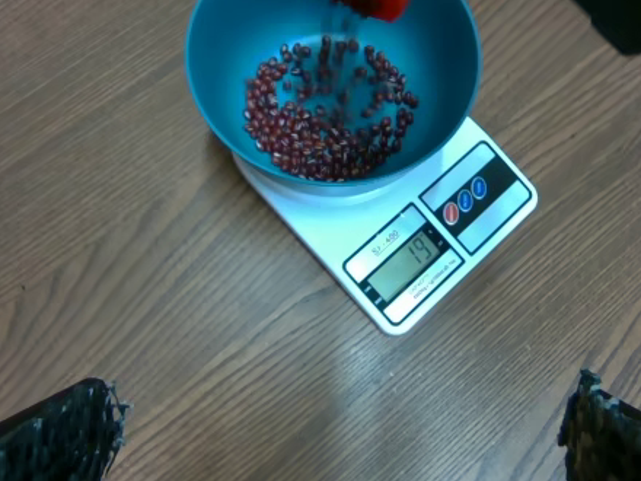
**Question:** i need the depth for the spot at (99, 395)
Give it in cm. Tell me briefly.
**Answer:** Roughly 9.4 cm.

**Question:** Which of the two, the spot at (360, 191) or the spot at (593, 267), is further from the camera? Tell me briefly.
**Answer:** That's the spot at (593, 267).

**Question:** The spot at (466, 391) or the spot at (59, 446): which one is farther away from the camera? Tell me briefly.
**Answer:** My answer is the spot at (466, 391).

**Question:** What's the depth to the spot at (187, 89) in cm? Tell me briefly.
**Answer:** Somewhere near 37.4 cm.

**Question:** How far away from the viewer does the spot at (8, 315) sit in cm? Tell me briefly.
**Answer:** The depth is 33.1 cm.

